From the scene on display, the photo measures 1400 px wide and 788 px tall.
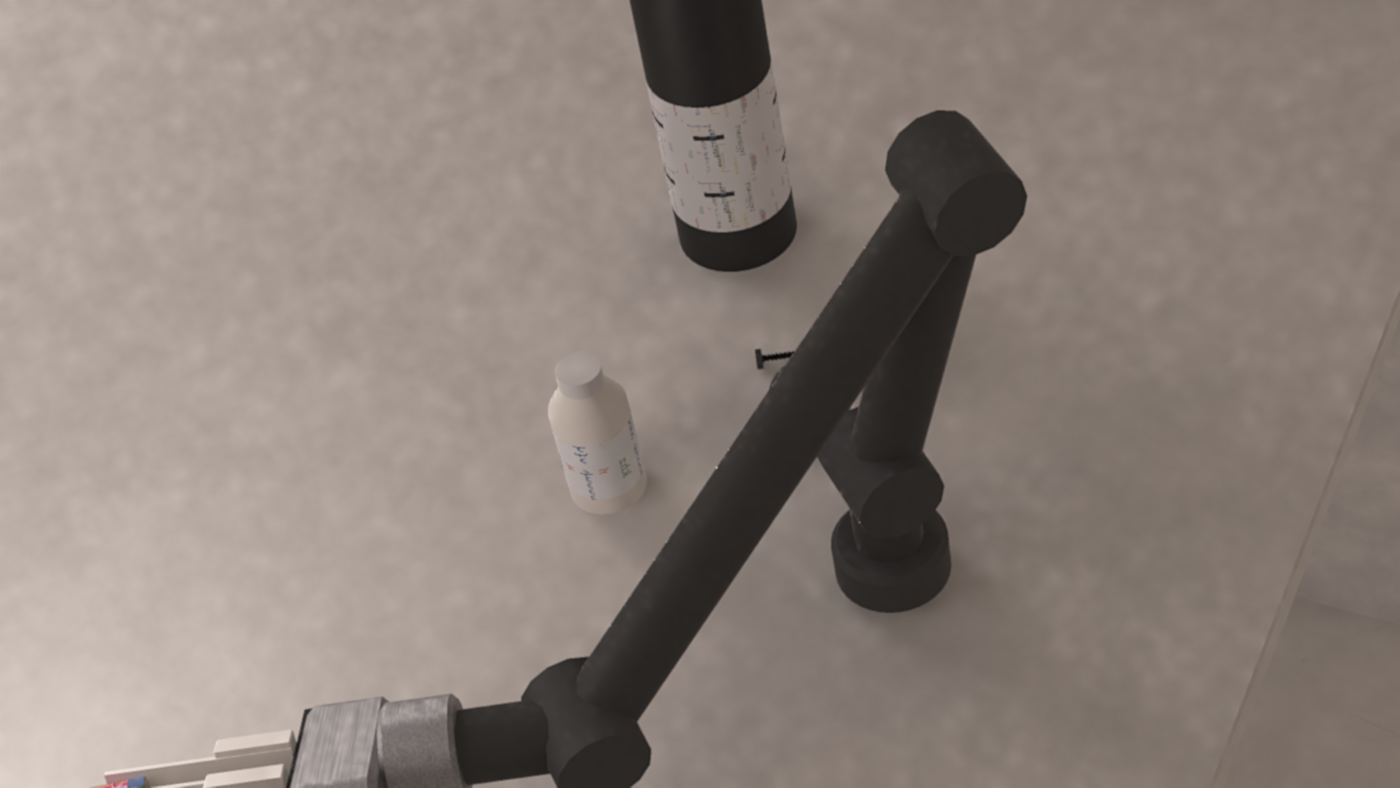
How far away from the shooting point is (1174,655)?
142.6 centimetres

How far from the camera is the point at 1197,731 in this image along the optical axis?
1387mm

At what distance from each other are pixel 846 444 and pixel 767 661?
151mm

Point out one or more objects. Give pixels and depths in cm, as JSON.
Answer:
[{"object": "bolt", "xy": [770, 357], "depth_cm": 163.7}]

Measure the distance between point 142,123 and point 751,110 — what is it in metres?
0.589

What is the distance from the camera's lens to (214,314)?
5.788 ft

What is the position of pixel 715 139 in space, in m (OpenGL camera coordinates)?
(0.011, 0.175, -1.622)

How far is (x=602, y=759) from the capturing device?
51.34 inches

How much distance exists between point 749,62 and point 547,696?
0.491 m

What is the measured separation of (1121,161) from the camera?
5.689ft

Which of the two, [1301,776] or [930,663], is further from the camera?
[1301,776]

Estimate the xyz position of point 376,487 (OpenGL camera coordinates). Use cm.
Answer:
(-22.2, -6.4, -161.8)

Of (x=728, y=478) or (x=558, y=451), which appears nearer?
(x=728, y=478)

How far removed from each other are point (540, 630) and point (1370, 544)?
3.735ft

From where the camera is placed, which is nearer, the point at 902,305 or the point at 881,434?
the point at 902,305

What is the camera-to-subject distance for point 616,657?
4.291ft

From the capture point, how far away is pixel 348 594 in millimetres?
1556

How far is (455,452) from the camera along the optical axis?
1630 mm
